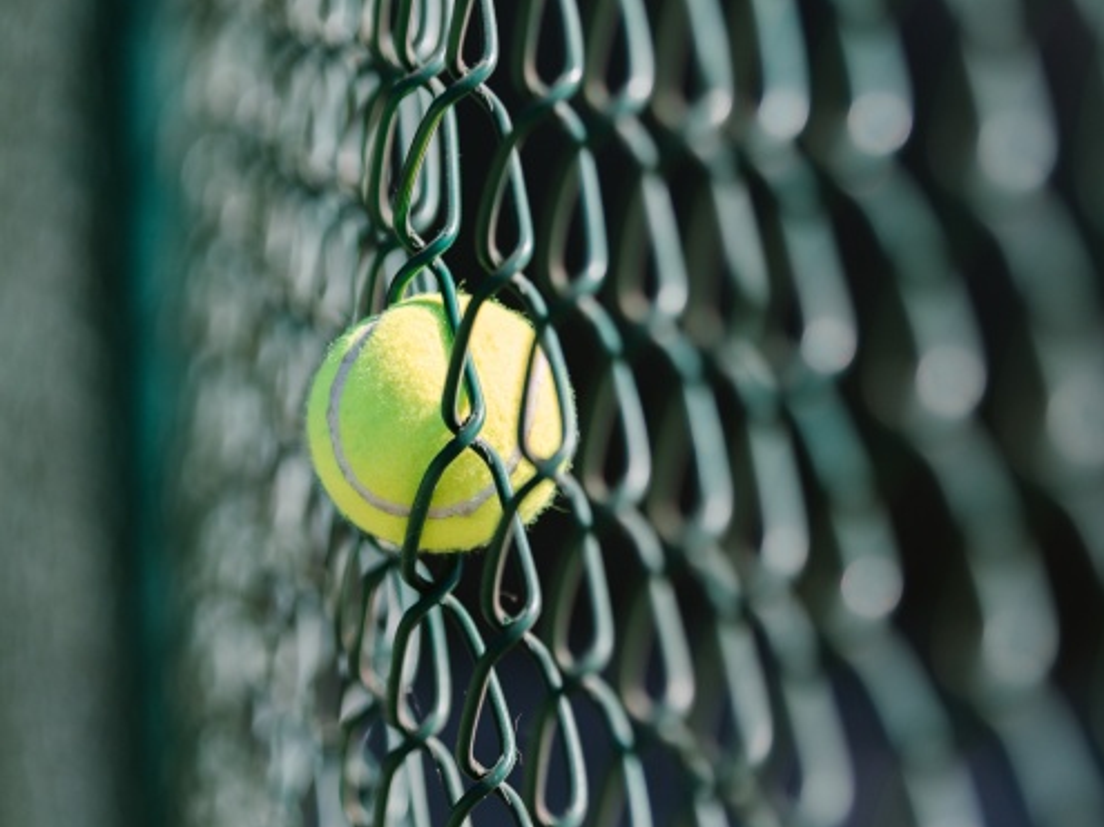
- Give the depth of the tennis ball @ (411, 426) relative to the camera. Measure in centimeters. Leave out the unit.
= 64.9
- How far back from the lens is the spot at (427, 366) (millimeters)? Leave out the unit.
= 637
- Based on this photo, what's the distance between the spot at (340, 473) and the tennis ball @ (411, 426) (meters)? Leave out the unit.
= 0.024
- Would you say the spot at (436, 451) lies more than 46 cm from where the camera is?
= Yes
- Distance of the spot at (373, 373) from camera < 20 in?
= No
